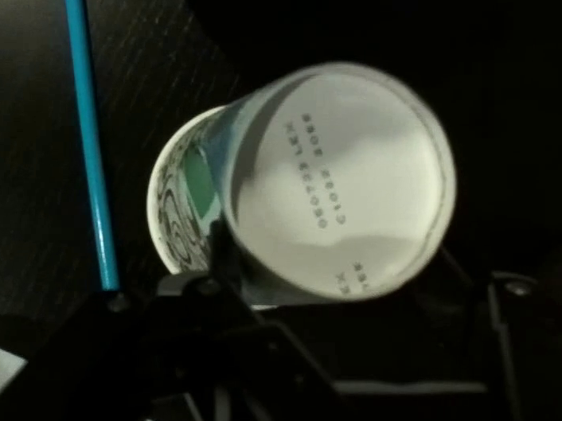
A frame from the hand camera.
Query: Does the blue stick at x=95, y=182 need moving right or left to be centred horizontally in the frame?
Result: right
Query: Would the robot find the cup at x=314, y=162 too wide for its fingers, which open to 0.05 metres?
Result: yes
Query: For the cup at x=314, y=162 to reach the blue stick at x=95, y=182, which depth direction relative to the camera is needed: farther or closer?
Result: farther
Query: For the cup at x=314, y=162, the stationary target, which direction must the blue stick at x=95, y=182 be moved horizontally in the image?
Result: right
